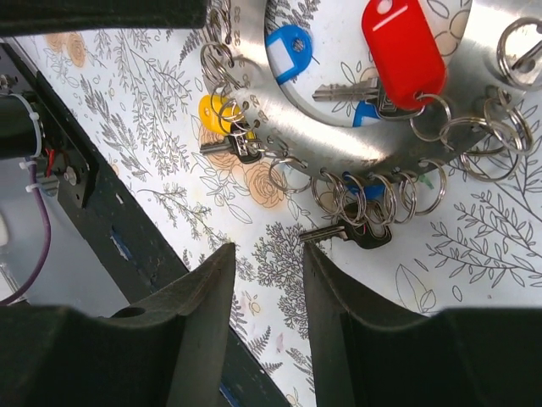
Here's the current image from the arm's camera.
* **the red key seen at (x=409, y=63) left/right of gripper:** right
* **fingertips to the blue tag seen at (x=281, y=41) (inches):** 3.9
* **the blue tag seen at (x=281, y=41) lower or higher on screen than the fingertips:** higher
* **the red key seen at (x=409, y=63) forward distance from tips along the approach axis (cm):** 4.1
